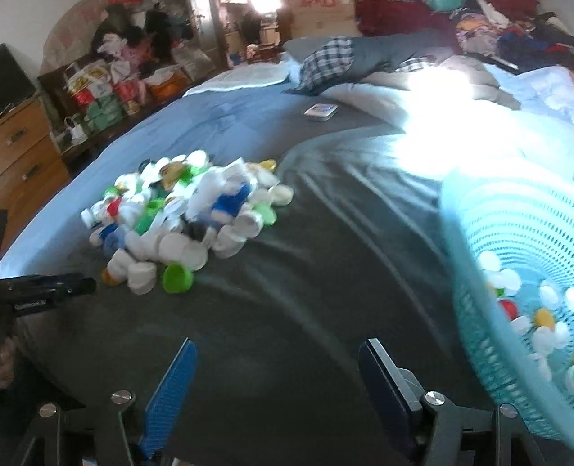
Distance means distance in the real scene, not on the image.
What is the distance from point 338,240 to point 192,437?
238 mm

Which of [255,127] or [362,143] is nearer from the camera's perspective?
[362,143]

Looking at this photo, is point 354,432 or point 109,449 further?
point 354,432

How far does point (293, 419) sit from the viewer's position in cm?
16.8

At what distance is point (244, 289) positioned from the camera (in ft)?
0.821

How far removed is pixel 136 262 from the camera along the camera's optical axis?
0.267 metres

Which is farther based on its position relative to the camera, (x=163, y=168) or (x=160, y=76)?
(x=160, y=76)

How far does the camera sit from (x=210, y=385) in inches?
7.30

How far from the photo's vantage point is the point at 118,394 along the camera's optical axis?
6.3 centimetres

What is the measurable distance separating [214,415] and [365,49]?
0.902 meters

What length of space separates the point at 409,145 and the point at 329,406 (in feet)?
1.608

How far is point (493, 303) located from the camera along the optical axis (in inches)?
4.65

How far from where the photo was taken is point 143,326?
0.733 feet

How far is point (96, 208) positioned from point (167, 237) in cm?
18.8

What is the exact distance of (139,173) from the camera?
1.377 ft

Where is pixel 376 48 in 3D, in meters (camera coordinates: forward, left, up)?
(0.687, -0.278, 0.580)

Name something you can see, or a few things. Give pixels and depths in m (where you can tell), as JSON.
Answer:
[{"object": "small white box", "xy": [320, 111], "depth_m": 0.612}, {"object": "checked clothes", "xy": [326, 64], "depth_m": 0.698}, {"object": "turquoise basket", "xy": [551, 237]}]

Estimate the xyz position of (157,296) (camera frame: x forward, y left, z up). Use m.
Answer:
(0.250, 0.130, -0.061)
